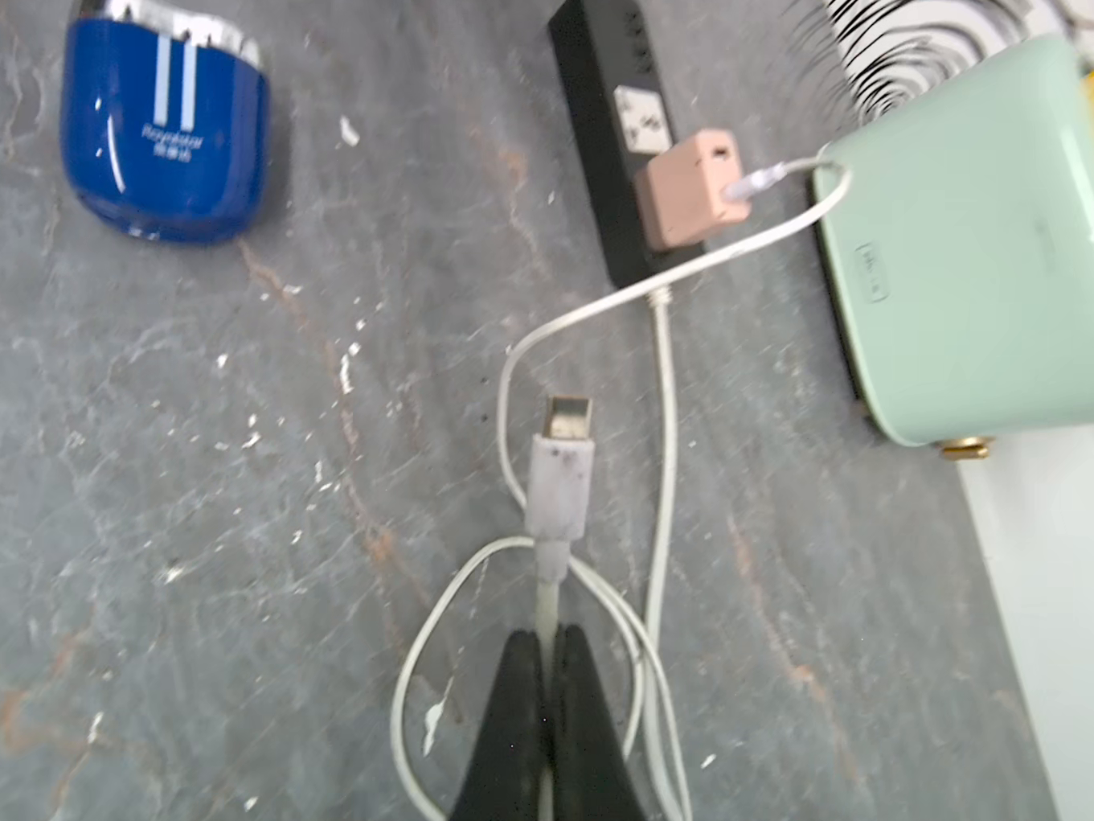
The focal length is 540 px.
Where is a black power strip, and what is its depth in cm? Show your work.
Position in the image: (620, 119)
Edges: (576, 140), (669, 117)
Apparent size = sqrt((669 - 576)^2 + (140 - 117)^2) = 96 px
Real size ≈ 5.5 cm
Distance = focal length * real size / apparent size = 540 * 5.5 / 96 = 30.9 cm
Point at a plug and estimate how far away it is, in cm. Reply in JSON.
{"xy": [684, 179], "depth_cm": 25.0}
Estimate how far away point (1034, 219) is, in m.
0.311
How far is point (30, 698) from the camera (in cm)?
14.4
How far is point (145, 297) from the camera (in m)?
0.178
